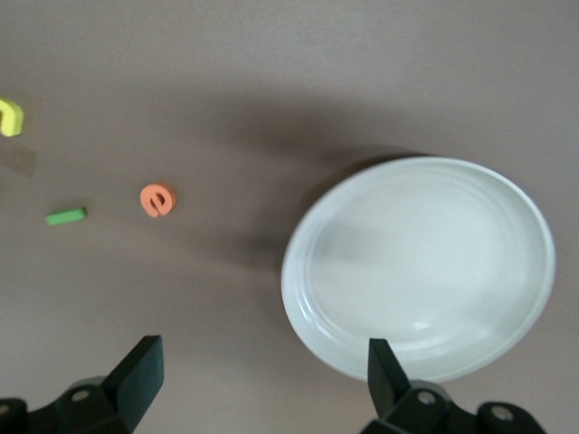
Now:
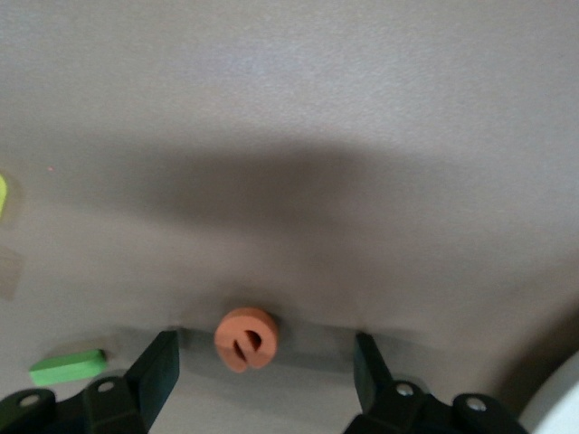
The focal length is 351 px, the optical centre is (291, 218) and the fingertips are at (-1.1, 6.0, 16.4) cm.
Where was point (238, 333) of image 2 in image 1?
[152, 194]
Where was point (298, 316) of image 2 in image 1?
[186, 189]
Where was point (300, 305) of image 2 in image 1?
[186, 182]
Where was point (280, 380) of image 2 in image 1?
[178, 225]
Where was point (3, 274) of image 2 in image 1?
[23, 164]
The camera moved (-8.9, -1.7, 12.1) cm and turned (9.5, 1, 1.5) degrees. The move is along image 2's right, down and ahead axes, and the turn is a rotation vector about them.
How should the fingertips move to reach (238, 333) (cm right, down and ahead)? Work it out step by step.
Match in image 1: (152, 194)
Lens distortion: small
Corrected for the turn = (152, 194) rotated by (-9.5, -1, -1.5) degrees = (145, 256)
Shift in x = 145 - 238 = -93 px
Pixels from centre = 145 - 291 = -146 px
Depth = (focal length * move right - pixels from centre * move ahead) / shift = (351 * (-8.9) - (-146) * 12.1) / (-93) = (-3123.9 - (-1766.6)) / (-93) = -1357.3 / (-93) = 14.6 cm
Right of the camera = (x - centre x) * depth / focal length = (238 - 291) * 14.6 / 351 = -2.2 cm
Down from the camera = (y - centre y) * depth / focal length = (333 - 218) * 14.6 / 351 = 4.8 cm
From the fingertips = (right, down, depth) - fingertips = (-2.2, 4.8, 14.6) - (-1.1, 6.0, 16.4) = (-1.1, -1.2, -1.8) cm
Would the fingertips close on that exact spot? maybe
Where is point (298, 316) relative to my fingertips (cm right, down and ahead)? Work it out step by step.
Match in image 1: (186, 189)
Lens distortion: small
Corrected for the turn = (186, 189) rotated by (-9.5, -1, -1.5) degrees = (179, 250)
Shift in x = 179 - 298 = -119 px
Pixels from centre = 179 - 291 = -112 px
Depth = (focal length * move right - pixels from centre * move ahead) / shift = (351 * (-8.9) - (-112) * 12.1) / (-119) = (-3123.9 - (-1355.2)) / (-119) = -1768.7 / (-119) = 14.9 cm
Right of the camera = (x - centre x) * depth / focal length = (298 - 291) * 14.9 / 351 = 0.3 cm
Down from the camera = (y - centre y) * depth / focal length = (316 - 218) * 14.9 / 351 = 4.2 cm
From the fingertips = (right, down, depth) - fingertips = (0.3, 4.2, 14.9) - (-1.1, 6.0, 16.4) = (1.4, -1.8, -1.5) cm
Would the fingertips close on that exact spot? no
